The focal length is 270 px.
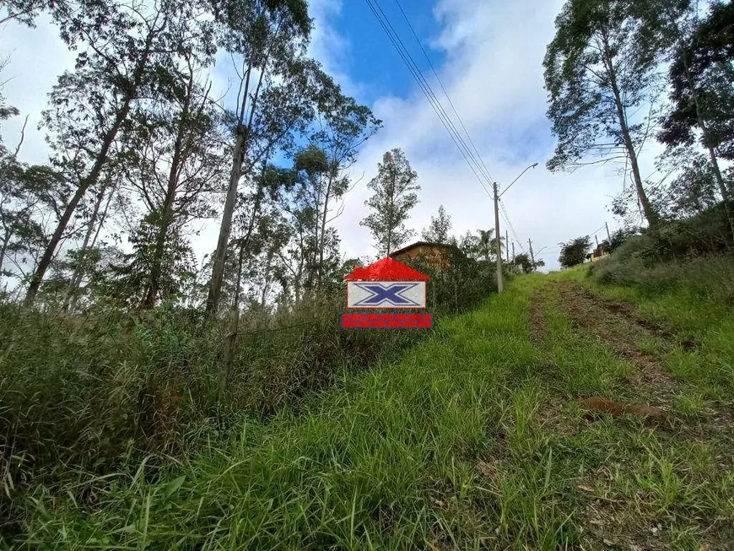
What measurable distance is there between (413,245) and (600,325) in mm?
9628

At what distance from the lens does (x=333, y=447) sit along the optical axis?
1.87 meters

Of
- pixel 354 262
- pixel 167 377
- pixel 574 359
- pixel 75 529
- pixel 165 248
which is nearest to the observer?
pixel 75 529

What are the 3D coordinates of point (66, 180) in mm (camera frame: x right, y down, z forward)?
(-12747, -4040, 11320)

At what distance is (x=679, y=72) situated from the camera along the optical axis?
802cm

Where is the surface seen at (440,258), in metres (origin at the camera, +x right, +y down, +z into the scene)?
(2.16, -0.49, 7.82)

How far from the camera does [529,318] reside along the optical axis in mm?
6023

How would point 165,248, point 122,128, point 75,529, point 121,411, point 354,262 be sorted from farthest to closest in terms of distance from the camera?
point 122,128 > point 354,262 > point 165,248 > point 121,411 > point 75,529

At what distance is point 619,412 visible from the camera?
2299 millimetres

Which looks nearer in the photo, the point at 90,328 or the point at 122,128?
the point at 90,328

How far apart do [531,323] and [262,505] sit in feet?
19.1

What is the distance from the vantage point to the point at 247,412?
8.11ft

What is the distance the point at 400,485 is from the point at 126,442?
180cm

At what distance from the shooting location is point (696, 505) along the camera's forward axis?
143 centimetres

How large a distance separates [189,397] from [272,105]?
1074 cm

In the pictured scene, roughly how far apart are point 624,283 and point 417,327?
8.27 meters

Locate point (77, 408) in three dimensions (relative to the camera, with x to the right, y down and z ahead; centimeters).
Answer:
(-190, 87, 175)

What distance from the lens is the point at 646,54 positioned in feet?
29.1

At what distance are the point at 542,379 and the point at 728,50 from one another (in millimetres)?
11472

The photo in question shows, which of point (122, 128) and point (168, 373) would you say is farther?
point (122, 128)

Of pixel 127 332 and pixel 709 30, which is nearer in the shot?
pixel 127 332

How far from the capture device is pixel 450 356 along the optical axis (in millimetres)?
3678

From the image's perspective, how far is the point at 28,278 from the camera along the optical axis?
7.90 feet
